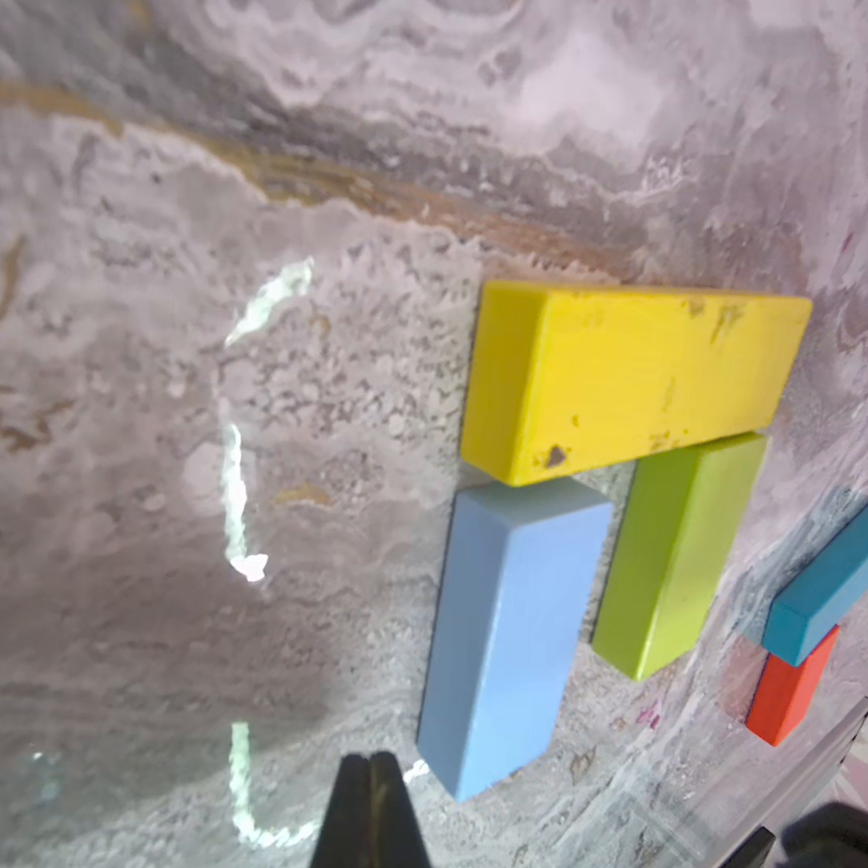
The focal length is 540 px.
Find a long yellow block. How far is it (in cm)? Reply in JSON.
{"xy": [612, 375], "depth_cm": 9.0}
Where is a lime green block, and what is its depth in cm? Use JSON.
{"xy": [688, 502], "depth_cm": 12.3}
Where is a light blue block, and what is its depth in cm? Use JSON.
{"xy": [528, 535], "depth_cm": 9.2}
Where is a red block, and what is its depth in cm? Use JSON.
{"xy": [789, 685], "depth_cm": 25.4}
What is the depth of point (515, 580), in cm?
9.5
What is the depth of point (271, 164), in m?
0.064
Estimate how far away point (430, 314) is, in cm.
8.3
